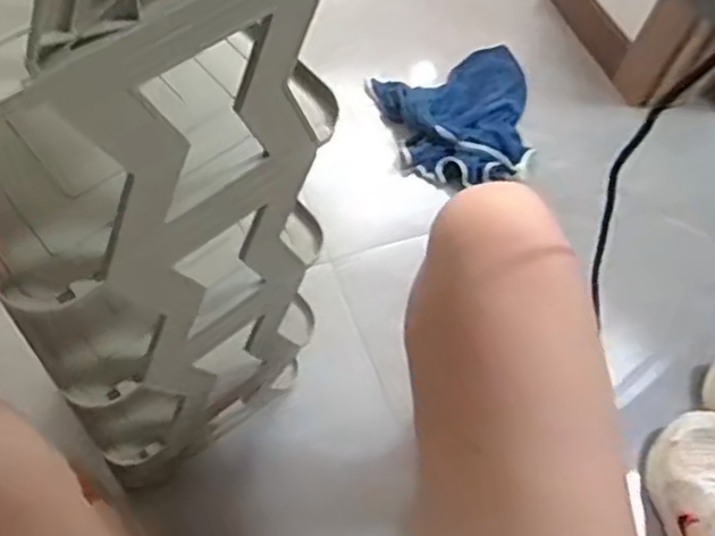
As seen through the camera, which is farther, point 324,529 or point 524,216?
point 324,529

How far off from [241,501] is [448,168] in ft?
1.78

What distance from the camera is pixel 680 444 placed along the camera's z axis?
2.965ft

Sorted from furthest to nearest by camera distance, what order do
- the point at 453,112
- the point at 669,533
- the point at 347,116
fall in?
1. the point at 347,116
2. the point at 453,112
3. the point at 669,533

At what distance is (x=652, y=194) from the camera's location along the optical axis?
3.523 ft

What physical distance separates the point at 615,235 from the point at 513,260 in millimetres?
656

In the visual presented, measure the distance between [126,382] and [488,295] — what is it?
0.28m

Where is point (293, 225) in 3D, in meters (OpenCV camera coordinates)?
(-0.058, -0.039, 0.652)

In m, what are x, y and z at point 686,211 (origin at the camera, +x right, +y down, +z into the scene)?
(0.443, -0.081, 1.058)

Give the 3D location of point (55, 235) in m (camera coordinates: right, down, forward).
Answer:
(-0.189, -0.020, 0.442)

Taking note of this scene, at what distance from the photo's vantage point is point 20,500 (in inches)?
17.72

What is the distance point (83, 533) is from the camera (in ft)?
1.60

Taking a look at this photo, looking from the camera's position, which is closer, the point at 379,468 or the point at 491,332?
the point at 491,332

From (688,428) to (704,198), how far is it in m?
0.31

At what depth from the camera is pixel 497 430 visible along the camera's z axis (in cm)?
52.1

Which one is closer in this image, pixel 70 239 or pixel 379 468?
pixel 70 239

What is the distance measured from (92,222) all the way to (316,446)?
0.56 meters

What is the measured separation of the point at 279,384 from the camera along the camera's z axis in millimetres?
950

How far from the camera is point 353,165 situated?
49.91 inches

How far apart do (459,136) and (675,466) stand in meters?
0.52

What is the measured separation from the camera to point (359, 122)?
1236mm

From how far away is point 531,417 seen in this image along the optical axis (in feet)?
1.70

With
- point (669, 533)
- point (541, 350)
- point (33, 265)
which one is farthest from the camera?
point (669, 533)
